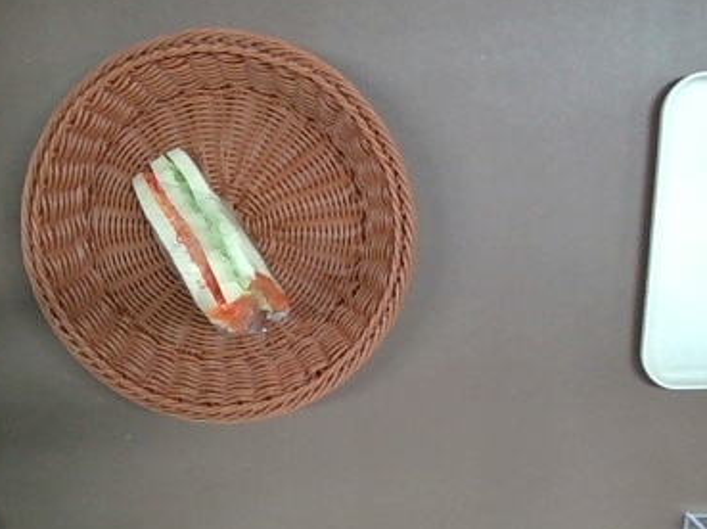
Report the depth value at point (x=104, y=123). I need it in cm. Tell me briefly.
=> Seen from the camera, point (x=104, y=123) lies at a depth of 56.1 centimeters.
Which is nearer to the camera, would you say: point (x=58, y=142) or point (x=573, y=206)? Tell me briefly.
=> Of point (x=58, y=142) and point (x=573, y=206), nearest the camera position is point (x=58, y=142).
distance camera point (x=303, y=303)
I need it in cm. Tell me briefly.
=> Relative to the camera, point (x=303, y=303) sits at a depth of 60.9 centimeters.
How far would I have to move to get from point (x=706, y=135) to point (x=489, y=60) in a straight line in cm? Tell me briefly.
=> Point (x=706, y=135) and point (x=489, y=60) are 19.0 centimeters apart.
